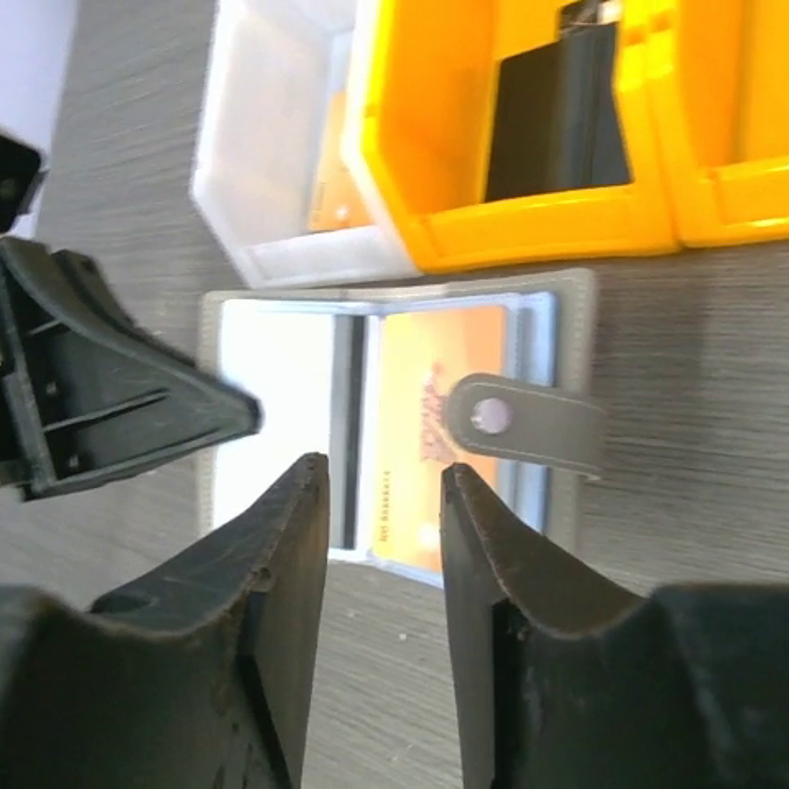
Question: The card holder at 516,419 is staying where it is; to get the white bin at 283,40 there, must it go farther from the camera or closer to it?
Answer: closer

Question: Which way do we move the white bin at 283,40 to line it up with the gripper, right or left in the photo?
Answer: right

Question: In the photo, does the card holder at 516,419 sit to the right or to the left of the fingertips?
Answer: right

